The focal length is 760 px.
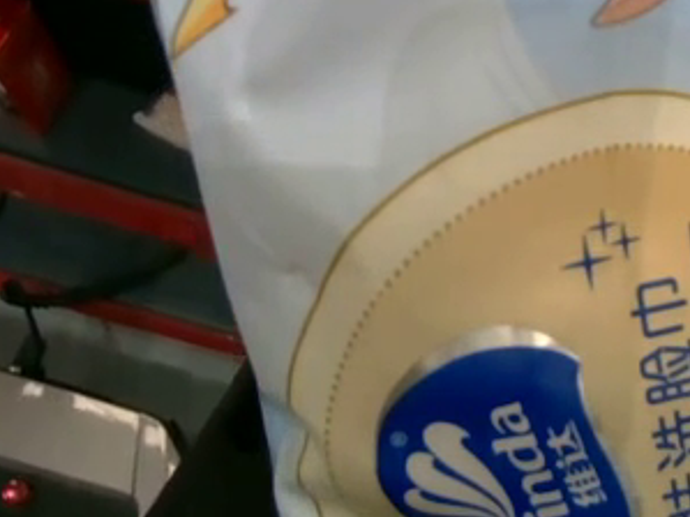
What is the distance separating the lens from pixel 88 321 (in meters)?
1.068

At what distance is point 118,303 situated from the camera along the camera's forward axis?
0.974 meters

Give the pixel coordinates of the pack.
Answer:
(608, 255)

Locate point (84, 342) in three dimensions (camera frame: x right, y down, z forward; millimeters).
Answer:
(-332, 110, 1067)

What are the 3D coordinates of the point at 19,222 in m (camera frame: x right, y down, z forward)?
(-0.378, -0.043, 0.983)

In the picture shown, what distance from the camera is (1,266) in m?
0.980

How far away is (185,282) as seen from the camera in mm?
974

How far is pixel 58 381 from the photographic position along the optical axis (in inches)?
40.47

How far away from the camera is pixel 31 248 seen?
98.0cm

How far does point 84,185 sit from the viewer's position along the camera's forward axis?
679mm

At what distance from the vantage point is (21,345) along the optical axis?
1.039 m
